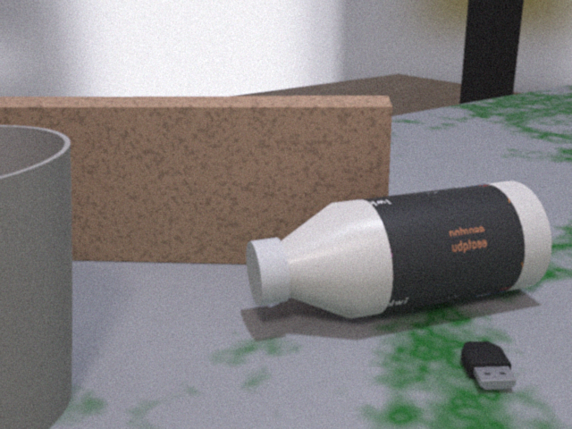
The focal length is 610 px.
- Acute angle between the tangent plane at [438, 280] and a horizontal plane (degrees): 83
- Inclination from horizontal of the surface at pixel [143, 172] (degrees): 90
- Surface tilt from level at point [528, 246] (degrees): 77
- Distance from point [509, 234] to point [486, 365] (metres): 0.069
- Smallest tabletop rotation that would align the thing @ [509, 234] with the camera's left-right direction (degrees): 17
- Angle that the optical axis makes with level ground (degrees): 21
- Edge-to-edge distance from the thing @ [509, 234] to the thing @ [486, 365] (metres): 0.029
